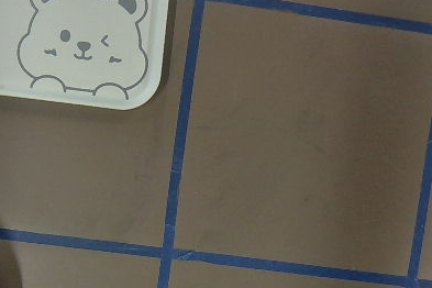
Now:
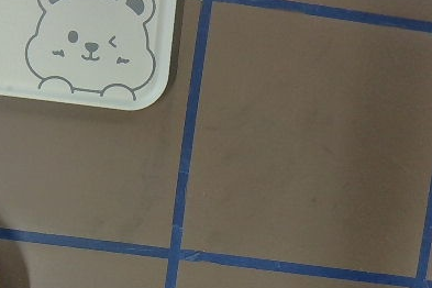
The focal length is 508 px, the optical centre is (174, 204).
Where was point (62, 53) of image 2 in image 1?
[54, 52]
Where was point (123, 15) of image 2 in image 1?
[116, 15]
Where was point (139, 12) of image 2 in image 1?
[131, 11]
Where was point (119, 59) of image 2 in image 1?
[111, 59]
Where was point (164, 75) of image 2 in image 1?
[156, 74]
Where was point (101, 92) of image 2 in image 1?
[93, 92]
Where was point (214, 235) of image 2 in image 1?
[207, 235]
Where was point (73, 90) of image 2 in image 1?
[65, 89]
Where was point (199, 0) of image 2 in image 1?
[192, 0]
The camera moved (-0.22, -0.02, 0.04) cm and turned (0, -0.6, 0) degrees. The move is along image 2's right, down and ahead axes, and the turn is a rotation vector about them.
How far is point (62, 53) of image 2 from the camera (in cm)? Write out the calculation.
Same point in image 1: (54, 52)
Lens distortion: small
Corrected for the turn = (54, 52) rotated by (0, 0.6, 0) degrees = (60, 52)
Parallax in x = 60 − 62 = -2 px, too small to triangulate
Estimated depth ≈ 46.0 cm
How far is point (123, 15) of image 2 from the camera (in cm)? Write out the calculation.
Same point in image 1: (116, 15)
Lens distortion: small
Corrected for the turn = (116, 15) rotated by (0, 0.6, 0) degrees = (121, 15)
Parallax in x = 121 − 123 = -2 px, too small to triangulate
Estimated depth ≈ 45.9 cm
